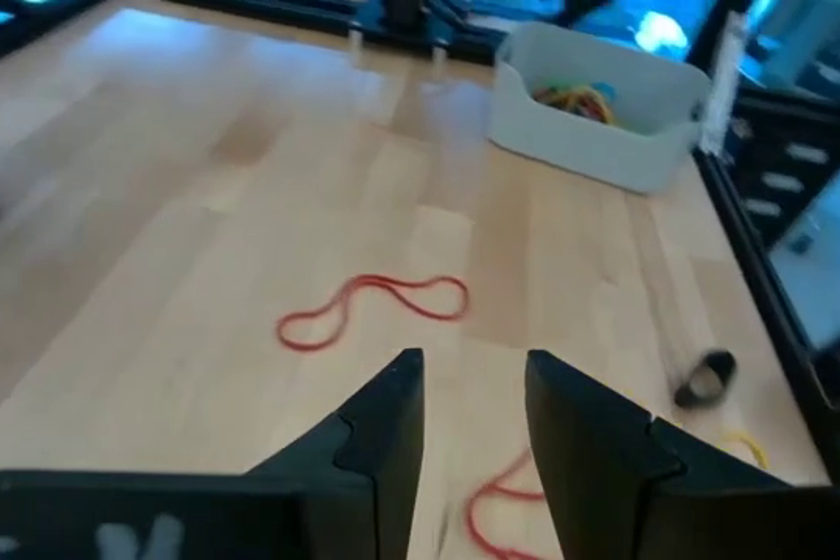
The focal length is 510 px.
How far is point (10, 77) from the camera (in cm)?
46.7
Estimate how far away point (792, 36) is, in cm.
156.1
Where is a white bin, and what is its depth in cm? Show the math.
Pixel: (629, 154)
Edge pixels: (495, 79), (695, 138)
Apparent size = sqrt((695 - 495)^2 + (138 - 79)^2) = 209 px
Actual size ≈ 18.1 cm
Distance = focal length * actual size / apparent size = 510 * 18.1 / 209 = 44.2 cm
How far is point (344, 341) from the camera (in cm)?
32.0
